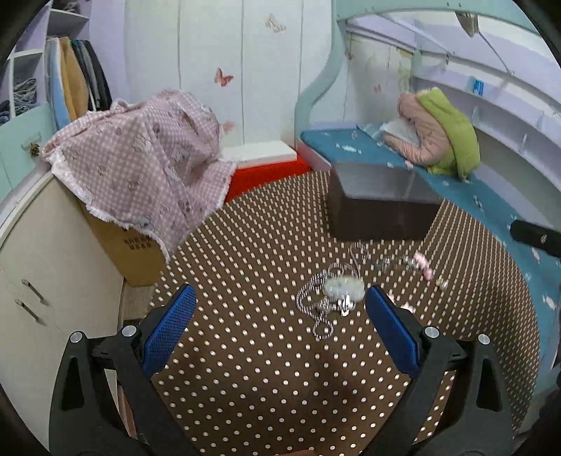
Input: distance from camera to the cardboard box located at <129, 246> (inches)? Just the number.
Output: 31.2
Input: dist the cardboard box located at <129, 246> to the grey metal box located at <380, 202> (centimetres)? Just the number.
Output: 98.2
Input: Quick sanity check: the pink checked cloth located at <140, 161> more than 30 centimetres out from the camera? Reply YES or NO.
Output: YES
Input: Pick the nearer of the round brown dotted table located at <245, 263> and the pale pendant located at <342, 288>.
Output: pale pendant
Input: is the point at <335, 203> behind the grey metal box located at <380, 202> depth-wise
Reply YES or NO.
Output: YES
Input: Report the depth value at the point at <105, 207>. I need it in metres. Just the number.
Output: 0.610
